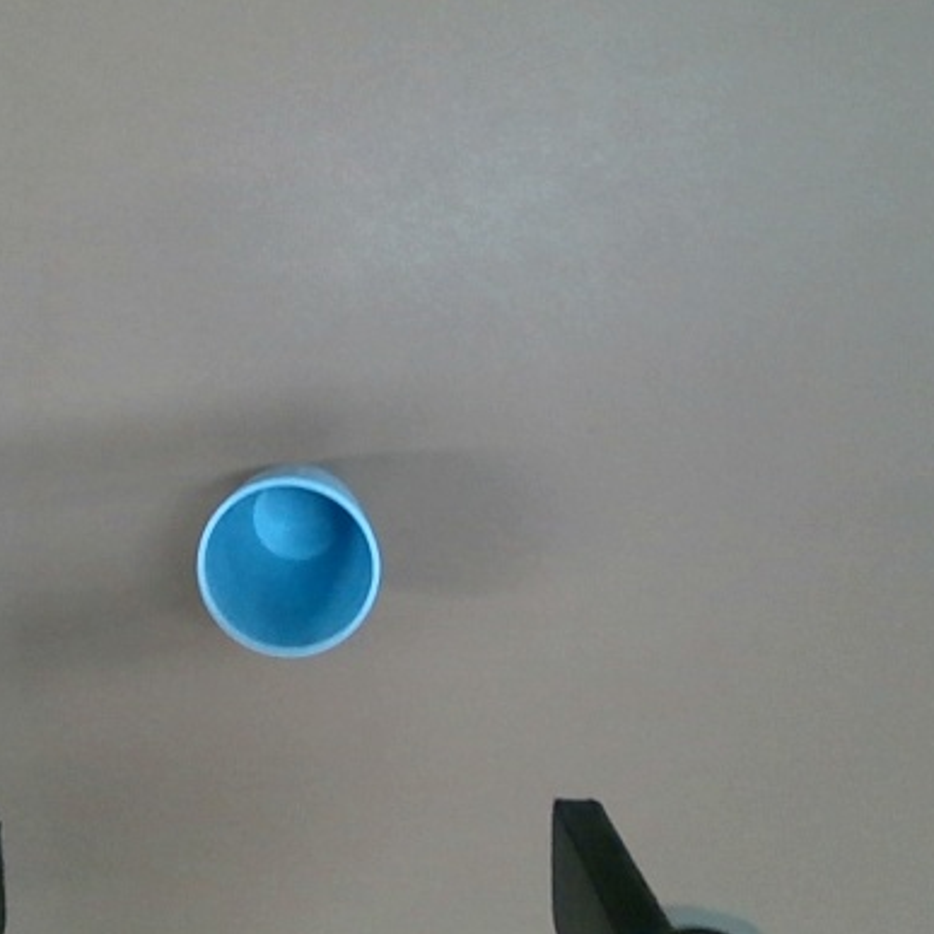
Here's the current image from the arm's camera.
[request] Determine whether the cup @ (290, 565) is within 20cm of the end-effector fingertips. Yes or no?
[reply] No.
